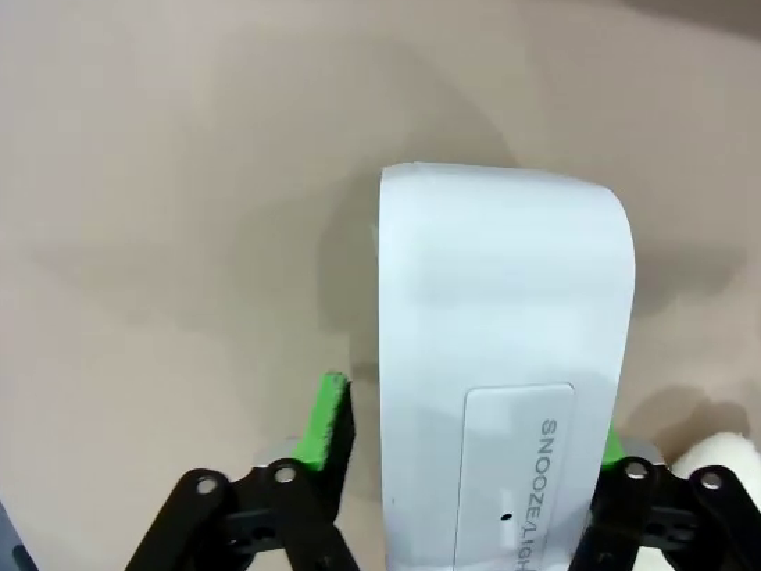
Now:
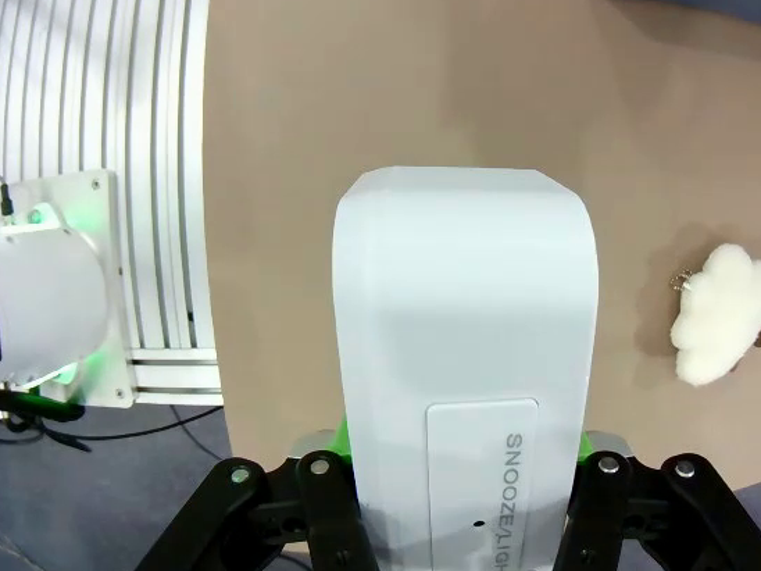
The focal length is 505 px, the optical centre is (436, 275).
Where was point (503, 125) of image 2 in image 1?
[281, 211]
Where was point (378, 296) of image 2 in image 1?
moved
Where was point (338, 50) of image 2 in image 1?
[27, 84]
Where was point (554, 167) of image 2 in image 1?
hidden
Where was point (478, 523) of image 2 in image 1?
moved
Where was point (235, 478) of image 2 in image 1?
on the gripper
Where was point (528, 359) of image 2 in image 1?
moved
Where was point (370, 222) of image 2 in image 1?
moved
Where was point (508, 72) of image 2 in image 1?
[295, 94]
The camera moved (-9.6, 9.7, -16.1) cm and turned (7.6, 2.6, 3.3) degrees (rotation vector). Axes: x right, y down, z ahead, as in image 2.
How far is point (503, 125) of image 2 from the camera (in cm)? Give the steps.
In image 1: (281, 211)
Lens distortion: small
With the camera's turn undone = (281, 211) rotated by (-7.6, -2.6, -3.3) degrees = (255, 288)
Parallax in x = 255 - 503 = -248 px
Pixels from centre = 255 - 436 = -181 px
Depth = (focal length · move right - pixels from centre · move ahead) / parallax = (505 · (-9.6) - (-181) · (-16.1)) / (-248) = (-4848 - 2914.1) / (-248) = -7762.1 / (-248) = 31.3 cm
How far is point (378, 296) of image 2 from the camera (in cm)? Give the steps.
In image 1: it moved, so can't triangulate
Depth ≈ 8.2 cm
